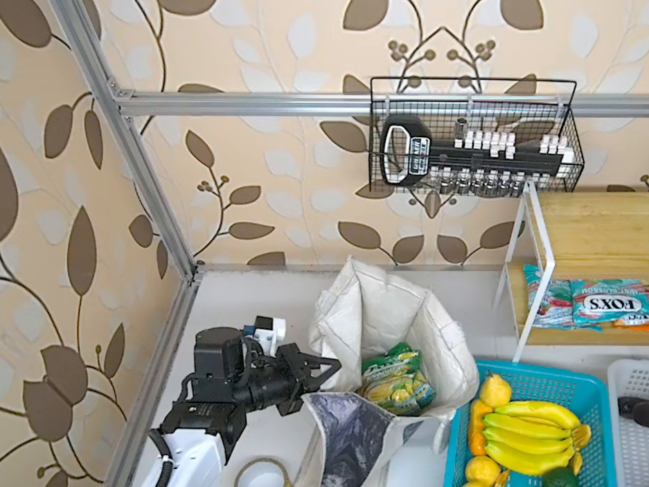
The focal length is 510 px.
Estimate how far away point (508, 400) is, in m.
0.920
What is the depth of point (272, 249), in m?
1.235
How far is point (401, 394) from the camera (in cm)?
86.3
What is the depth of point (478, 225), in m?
1.170
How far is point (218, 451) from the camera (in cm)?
57.2
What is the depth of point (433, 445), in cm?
76.4
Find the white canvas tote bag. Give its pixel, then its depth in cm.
(408, 367), 91.6 cm
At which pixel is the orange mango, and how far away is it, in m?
(478, 408), 0.936 m
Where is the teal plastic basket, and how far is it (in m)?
(583, 388), 0.912 m
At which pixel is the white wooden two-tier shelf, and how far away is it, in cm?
(584, 267), 77.5 cm
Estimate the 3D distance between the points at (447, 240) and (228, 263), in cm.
54.2
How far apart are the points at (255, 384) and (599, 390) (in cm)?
58.9
